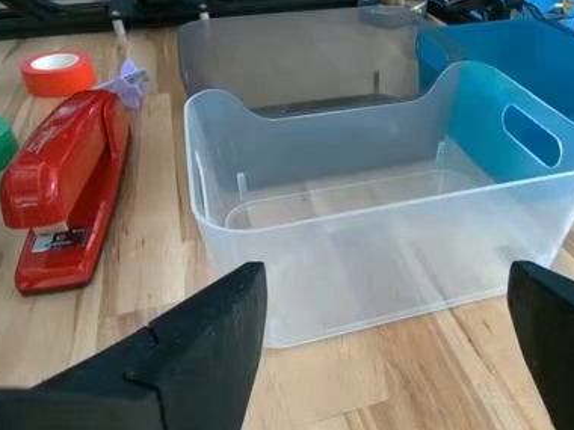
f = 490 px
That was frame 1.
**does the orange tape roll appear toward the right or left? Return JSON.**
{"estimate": "left"}

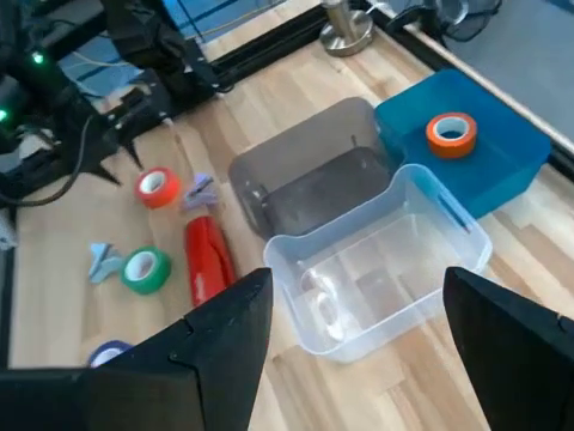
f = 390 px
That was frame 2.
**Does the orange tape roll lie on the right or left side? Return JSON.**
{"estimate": "right"}

